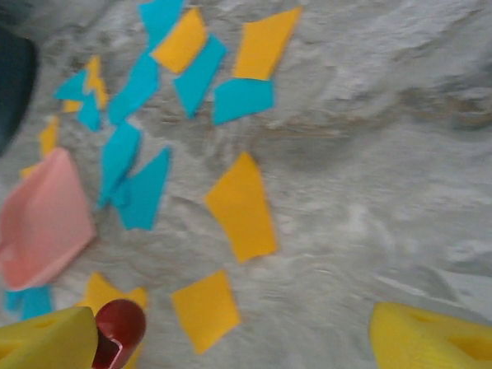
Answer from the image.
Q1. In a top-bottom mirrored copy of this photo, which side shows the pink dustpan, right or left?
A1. left

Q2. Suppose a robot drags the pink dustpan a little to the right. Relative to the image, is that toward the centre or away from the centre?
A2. toward the centre

